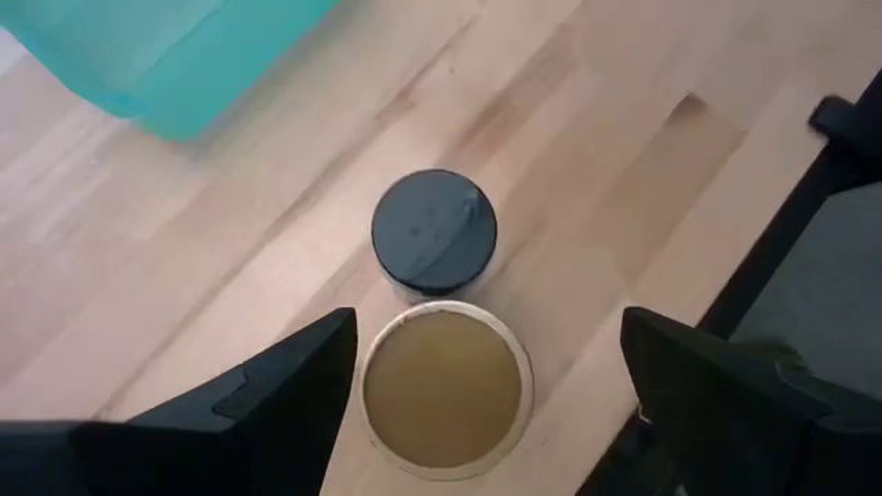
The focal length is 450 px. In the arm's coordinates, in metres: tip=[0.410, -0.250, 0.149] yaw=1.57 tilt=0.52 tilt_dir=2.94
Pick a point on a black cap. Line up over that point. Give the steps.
Black cap: at (434, 230)
Spot straight below the gripper: (459, 329)
Gap right in the picture ≈ -0.008 m
Gap up in the picture ≈ 0.034 m
Picture right, in the arm's axes = (cos(yaw), sin(yaw)) = (cos(1.57), sin(1.57)) = (0.001, 1.000)
Picture up, in the arm's axes = (-sin(yaw), cos(yaw)) = (-1.000, 0.001)
Move = gap right × picture right + gap up × picture up = -0.008 × (0.001, 1.000) + 0.034 × (-1.000, 0.001) = (-0.034, -0.008) m
Target = tip + move = (0.410, -0.250) + (-0.034, -0.008) = (0.376, -0.258) m
Distance to move = √((-0.034)² + (-0.008)²) = 0.035 m
Lined up already (within 0.02 m)? 0.035 ≥ 0.02, so no
